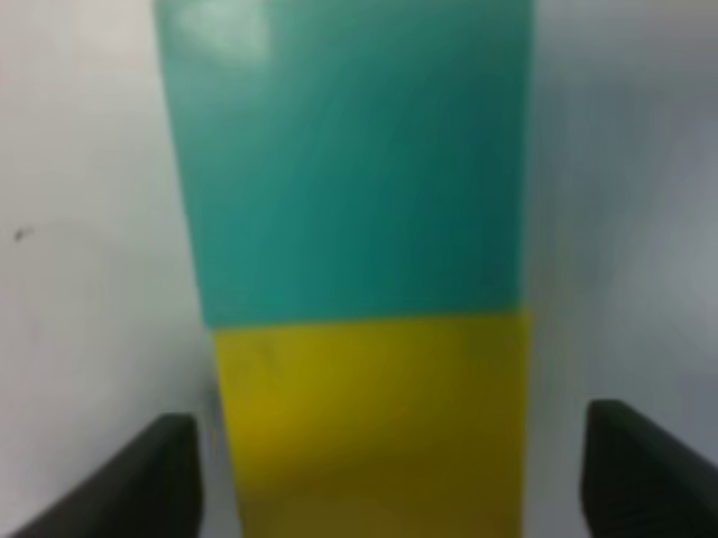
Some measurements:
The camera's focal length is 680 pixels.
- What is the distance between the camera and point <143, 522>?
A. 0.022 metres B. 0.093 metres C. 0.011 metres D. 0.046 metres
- B.
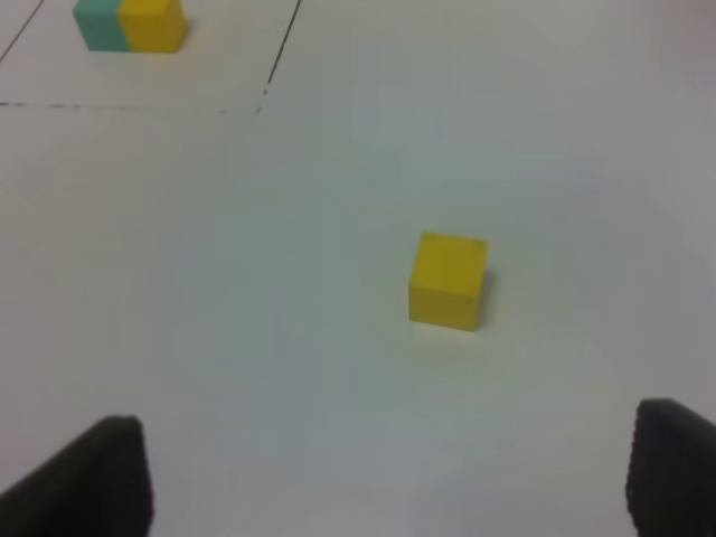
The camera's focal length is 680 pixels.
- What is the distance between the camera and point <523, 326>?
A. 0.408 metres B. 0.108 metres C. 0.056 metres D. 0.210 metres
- A.
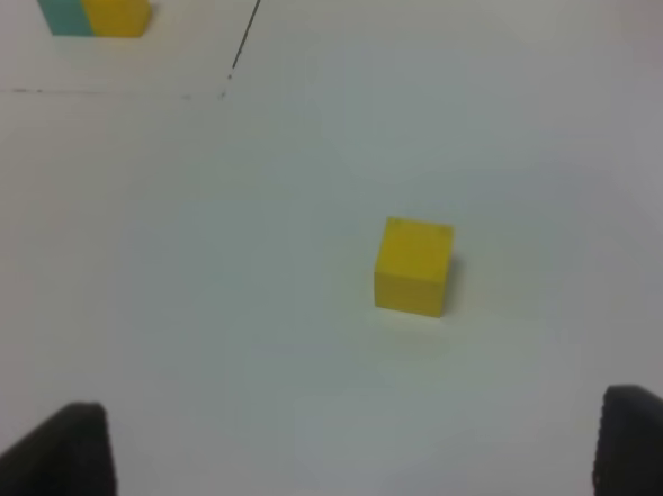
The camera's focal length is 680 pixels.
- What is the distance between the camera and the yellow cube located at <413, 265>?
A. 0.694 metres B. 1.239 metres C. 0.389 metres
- C.
